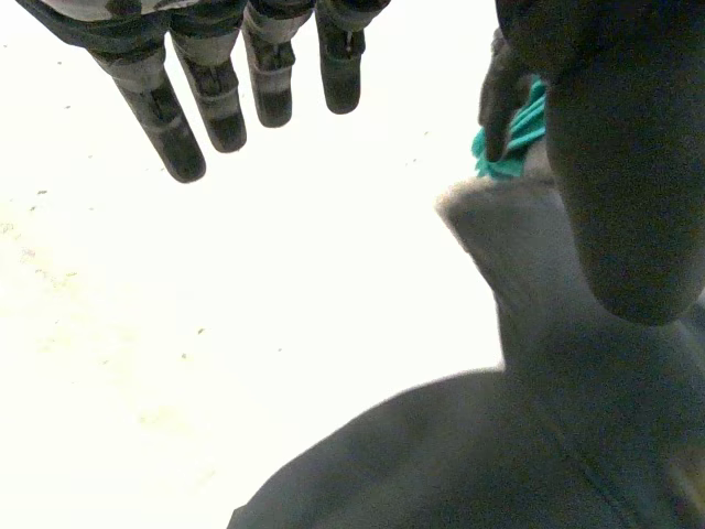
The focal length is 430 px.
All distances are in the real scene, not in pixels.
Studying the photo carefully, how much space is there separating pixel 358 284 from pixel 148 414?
36.4 cm

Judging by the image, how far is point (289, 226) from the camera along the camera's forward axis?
69.3 cm

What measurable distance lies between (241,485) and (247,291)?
26.5 cm

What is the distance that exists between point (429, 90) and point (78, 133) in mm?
647

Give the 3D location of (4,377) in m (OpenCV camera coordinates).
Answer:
(-0.399, 0.125, 0.491)

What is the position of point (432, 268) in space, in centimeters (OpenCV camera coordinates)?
(14.8, 0.0, 81.5)

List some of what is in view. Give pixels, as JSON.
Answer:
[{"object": "cloth", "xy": [528, 442]}]

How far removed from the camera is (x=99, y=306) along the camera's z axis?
549mm

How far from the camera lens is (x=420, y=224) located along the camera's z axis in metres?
0.822

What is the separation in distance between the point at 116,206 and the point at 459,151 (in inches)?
25.84

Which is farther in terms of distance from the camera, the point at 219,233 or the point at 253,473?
the point at 219,233

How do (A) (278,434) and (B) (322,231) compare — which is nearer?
(A) (278,434)

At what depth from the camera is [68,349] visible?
0.524 metres

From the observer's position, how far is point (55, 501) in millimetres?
490

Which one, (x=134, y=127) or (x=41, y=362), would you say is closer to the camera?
(x=41, y=362)

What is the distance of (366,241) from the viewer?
0.756 m

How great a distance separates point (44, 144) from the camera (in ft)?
1.814

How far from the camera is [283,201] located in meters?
0.698
